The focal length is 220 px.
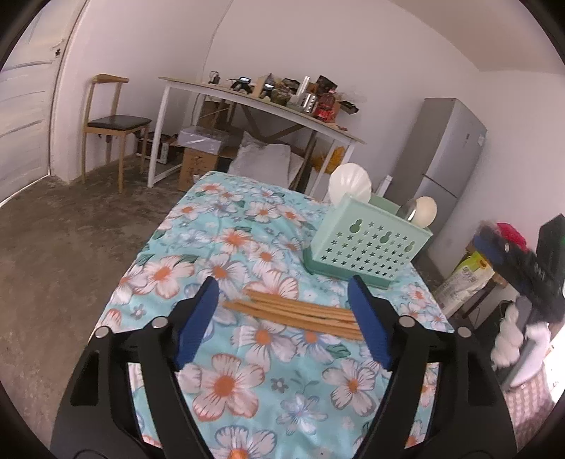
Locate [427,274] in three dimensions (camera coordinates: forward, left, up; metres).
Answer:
(1.700, -1.370, -0.474)

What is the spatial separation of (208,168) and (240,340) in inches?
51.44

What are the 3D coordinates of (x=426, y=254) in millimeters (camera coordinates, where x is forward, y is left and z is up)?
(2140, -1668, -341)

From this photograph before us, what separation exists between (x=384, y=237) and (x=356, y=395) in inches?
9.12

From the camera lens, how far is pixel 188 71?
1729mm

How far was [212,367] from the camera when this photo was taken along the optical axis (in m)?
0.155

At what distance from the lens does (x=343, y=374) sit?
0.189m

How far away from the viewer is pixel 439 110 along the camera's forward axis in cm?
155.2

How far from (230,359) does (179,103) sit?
245.4 centimetres

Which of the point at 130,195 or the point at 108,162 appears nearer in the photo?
the point at 130,195

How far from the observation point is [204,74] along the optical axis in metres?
1.934

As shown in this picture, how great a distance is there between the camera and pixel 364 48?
1.667 meters

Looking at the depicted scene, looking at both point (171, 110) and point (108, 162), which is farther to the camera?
point (171, 110)

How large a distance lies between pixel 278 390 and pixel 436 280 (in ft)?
7.068

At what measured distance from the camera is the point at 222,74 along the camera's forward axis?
1.929 m

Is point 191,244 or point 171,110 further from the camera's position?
point 171,110

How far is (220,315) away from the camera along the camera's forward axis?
20.1 cm

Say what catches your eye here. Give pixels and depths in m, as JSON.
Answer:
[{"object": "green basket", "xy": [367, 244], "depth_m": 0.320}, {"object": "flowered bench", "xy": [219, 226], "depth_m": 0.331}, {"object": "chopsticks", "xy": [300, 314], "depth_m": 0.248}]
